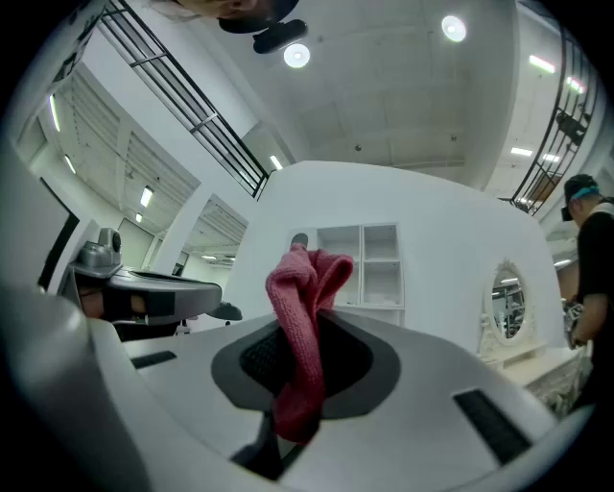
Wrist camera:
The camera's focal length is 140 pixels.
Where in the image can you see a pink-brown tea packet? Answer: not in the image
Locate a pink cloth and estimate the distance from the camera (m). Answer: 299,287, 0.09 meters
